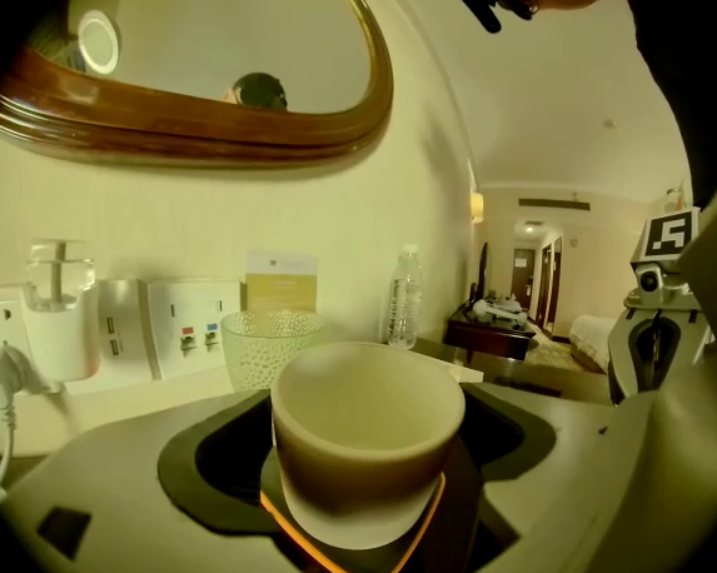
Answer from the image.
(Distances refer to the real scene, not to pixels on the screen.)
(1) How far would I have to move to get from pixel [344, 325] to pixel [372, 140] in a straight line?
Solution: ~13 inches
(2) Which is the more distant of pixel [290, 210] and pixel [344, 325]?
Solution: Pixel [344, 325]
(3) Estimate the camera's range to pixel [372, 140].
Solution: ~12 inches
(4) farther from camera: pixel [217, 333] or pixel [275, 165]?
Solution: Pixel [275, 165]
(5) Is the distance from the camera to pixel [529, 205] smaller than the distance from the camera to pixel [197, 239]? Yes or no?
Solution: No
(6) Pixel [275, 165] is how far from pixel [217, 333]?
Solution: ~8 inches
(7) How far is pixel [197, 239] to pixel [290, 210]?
Solution: ~4 inches
